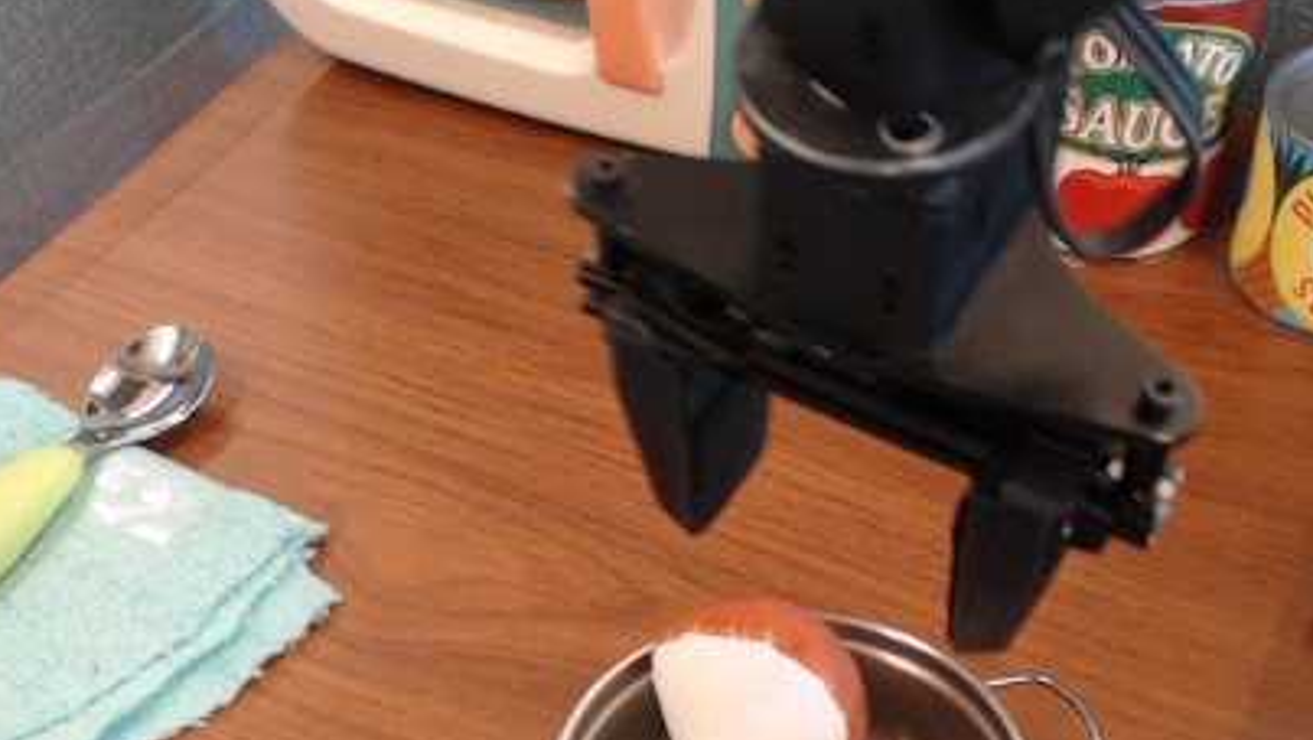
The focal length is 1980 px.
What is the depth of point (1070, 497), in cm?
28.8
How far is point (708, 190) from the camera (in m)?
0.303
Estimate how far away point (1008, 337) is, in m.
0.286
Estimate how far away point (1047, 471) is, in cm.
29.0
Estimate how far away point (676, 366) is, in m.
0.308
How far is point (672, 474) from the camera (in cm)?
33.5
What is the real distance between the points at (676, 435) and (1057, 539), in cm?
6.7
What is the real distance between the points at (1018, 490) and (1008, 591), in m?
0.024
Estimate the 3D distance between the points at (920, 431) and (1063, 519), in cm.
2.9
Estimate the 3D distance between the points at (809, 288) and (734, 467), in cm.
7.2
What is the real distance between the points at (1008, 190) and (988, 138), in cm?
3.6
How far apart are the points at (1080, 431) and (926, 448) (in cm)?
2.7
